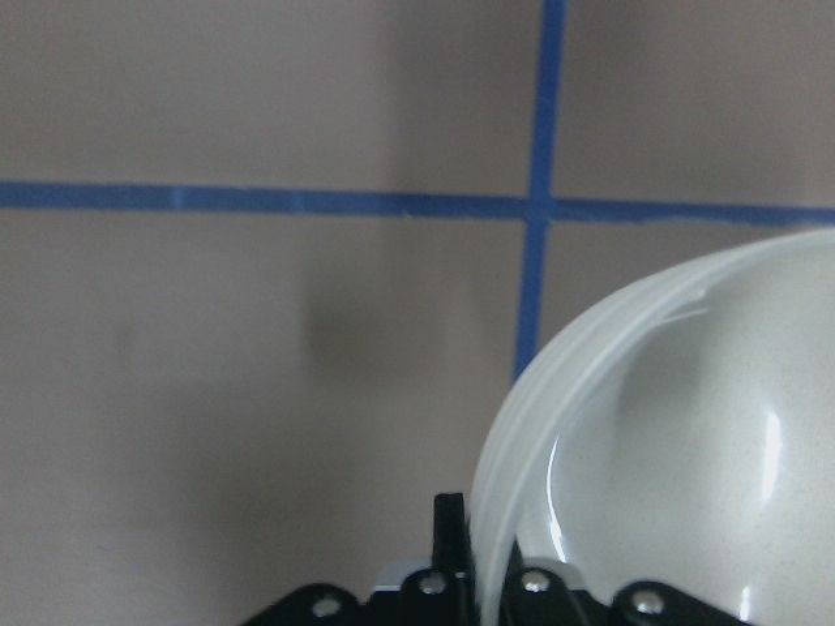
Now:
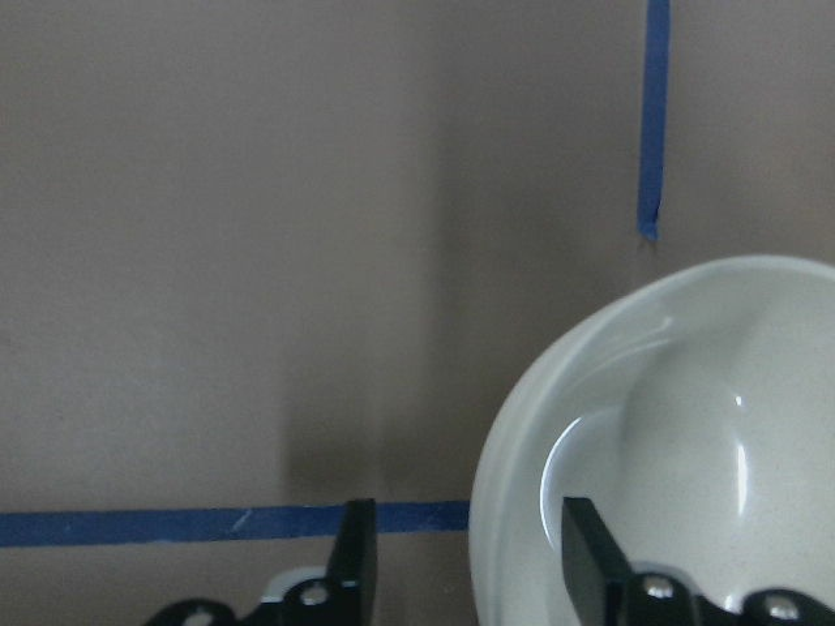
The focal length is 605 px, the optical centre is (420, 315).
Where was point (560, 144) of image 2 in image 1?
out of view
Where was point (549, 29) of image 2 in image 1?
out of view
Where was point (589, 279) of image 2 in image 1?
out of view
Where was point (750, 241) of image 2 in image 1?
out of view
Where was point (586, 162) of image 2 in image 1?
out of view
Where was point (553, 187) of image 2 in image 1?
out of view
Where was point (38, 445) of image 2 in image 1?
out of view
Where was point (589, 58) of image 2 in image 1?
out of view
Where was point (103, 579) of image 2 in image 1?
out of view
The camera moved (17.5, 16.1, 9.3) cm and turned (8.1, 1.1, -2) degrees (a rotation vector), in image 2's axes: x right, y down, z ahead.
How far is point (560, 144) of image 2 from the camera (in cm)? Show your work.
Same point in image 1: out of view, so can't triangulate
Depth by eye ≈ 21.3 cm
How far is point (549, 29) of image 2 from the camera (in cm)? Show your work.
Same point in image 1: out of view, so can't triangulate
Depth by eye ≈ 21.1 cm
